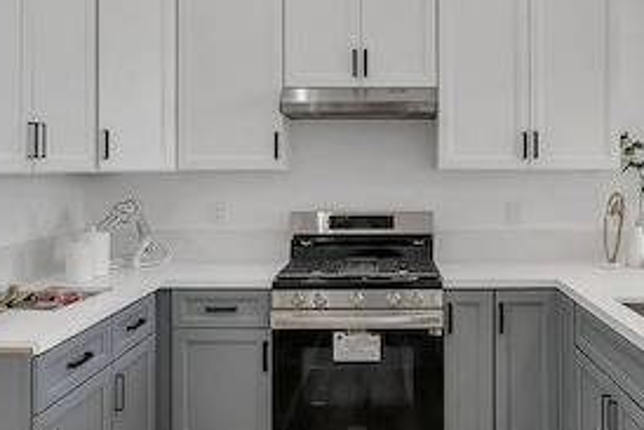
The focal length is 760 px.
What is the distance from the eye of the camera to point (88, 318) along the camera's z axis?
2.65m

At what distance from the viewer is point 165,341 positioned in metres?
3.41

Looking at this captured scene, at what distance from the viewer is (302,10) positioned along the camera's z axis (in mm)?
3571

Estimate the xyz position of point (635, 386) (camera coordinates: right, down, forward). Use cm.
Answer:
(95, 52, 226)

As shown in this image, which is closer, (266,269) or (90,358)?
(90,358)

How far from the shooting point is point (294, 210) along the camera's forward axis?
3.92m

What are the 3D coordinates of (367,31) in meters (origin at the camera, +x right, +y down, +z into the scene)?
(0.22, -0.88, 3.54)

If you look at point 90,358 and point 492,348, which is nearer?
point 90,358

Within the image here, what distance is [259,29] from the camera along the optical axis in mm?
3603

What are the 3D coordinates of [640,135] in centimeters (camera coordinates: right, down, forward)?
(164, -41, 373)

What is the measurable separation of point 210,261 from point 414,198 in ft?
3.58

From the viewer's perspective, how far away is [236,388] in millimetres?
3404

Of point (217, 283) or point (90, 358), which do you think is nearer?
point (90, 358)

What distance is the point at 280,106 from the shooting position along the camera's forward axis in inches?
140

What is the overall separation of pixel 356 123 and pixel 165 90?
0.95 metres

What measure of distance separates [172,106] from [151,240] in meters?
0.67

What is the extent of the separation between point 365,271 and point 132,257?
3.81ft

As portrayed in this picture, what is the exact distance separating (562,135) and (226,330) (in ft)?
5.92

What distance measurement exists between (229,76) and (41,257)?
3.89ft

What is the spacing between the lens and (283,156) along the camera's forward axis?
3672mm

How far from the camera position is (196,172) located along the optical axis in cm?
393
